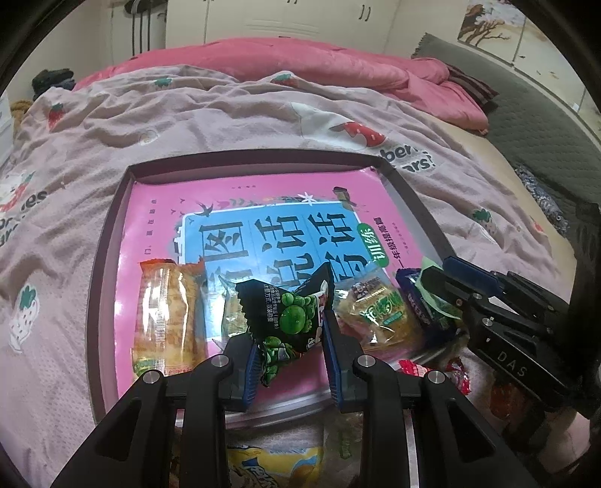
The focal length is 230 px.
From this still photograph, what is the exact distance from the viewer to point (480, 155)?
57.6 centimetres

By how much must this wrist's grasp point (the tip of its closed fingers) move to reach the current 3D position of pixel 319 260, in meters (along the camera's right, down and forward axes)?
(0.020, -0.032, 0.058)

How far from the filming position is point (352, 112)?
1.215 ft

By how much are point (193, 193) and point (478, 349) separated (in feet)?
0.836

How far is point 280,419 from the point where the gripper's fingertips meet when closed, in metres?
0.059

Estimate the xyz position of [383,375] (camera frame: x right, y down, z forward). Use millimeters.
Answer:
(30, 41, 68)

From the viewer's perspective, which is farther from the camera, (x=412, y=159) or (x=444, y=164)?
(x=444, y=164)

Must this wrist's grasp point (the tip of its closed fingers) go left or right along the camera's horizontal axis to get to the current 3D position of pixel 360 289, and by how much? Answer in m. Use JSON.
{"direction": "right", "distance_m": 0.044}

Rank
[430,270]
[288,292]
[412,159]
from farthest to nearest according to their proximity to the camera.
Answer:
1. [412,159]
2. [430,270]
3. [288,292]

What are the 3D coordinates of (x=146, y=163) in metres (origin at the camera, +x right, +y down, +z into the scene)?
(-0.149, -0.094, 0.183)

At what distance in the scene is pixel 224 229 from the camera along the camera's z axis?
19.0 cm

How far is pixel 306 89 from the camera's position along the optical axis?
1.268 feet

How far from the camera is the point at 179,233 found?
0.586 feet

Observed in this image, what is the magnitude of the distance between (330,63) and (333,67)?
1.4cm

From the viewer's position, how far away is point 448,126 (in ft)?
2.259

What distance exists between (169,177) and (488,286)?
30.9 cm

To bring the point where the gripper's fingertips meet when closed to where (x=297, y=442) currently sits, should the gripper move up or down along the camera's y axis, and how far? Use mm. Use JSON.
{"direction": "down", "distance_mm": 79}

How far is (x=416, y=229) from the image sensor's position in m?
0.231

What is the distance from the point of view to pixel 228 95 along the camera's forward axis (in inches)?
13.32

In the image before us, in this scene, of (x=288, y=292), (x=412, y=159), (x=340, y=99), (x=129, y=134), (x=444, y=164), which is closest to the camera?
(x=288, y=292)

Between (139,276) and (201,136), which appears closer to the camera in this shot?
(139,276)

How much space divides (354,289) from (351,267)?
4.0 cm

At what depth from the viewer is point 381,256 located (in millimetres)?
205

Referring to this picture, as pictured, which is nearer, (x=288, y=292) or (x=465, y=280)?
(x=288, y=292)

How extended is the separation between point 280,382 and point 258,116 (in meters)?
0.343

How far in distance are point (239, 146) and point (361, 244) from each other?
7.62 inches

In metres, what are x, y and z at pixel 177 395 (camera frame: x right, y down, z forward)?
(-0.042, 0.048, 0.063)
